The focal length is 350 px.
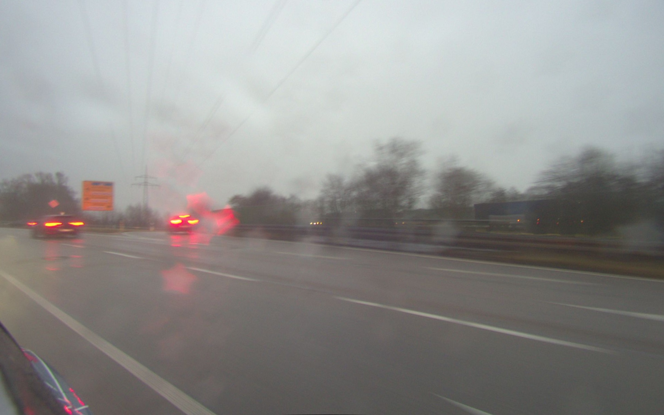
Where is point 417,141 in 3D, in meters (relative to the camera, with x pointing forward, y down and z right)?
(33.34, -6.05, 8.78)

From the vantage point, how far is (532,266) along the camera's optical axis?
8.93 meters

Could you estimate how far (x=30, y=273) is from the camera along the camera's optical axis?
866 cm

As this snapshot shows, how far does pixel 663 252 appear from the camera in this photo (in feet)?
25.1

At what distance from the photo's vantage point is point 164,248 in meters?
14.5

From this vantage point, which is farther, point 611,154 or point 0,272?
point 611,154

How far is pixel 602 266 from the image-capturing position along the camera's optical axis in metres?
8.09

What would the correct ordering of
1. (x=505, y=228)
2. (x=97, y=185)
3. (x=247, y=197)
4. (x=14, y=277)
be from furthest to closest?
(x=247, y=197), (x=97, y=185), (x=505, y=228), (x=14, y=277)

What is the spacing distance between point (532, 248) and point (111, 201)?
35950 mm

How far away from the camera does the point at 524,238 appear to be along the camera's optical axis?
385 inches

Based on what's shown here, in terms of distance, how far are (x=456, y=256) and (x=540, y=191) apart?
2.93 metres

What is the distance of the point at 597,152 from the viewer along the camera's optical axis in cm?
3487

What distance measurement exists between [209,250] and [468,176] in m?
26.8

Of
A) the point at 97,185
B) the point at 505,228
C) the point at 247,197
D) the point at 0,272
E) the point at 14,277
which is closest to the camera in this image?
the point at 14,277

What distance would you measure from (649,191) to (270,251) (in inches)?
1018

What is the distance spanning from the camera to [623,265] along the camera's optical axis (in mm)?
7899

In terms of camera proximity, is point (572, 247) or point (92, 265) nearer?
point (572, 247)

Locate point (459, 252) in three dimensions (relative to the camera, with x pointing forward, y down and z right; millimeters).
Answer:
(11092, 1436, 4267)

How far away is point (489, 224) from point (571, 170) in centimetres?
3263

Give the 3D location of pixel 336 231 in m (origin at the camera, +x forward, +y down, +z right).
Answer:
(15.77, 1.11, 0.44)

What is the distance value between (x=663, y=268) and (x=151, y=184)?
3774cm

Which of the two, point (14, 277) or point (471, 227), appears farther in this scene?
point (471, 227)

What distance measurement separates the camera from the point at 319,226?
16696 mm
